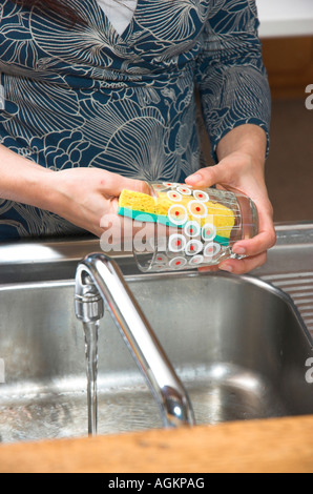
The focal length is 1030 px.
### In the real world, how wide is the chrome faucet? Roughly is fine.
about 1in

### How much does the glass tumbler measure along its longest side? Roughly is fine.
about 6in

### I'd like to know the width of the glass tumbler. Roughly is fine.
about 4in

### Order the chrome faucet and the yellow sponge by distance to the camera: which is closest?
the chrome faucet

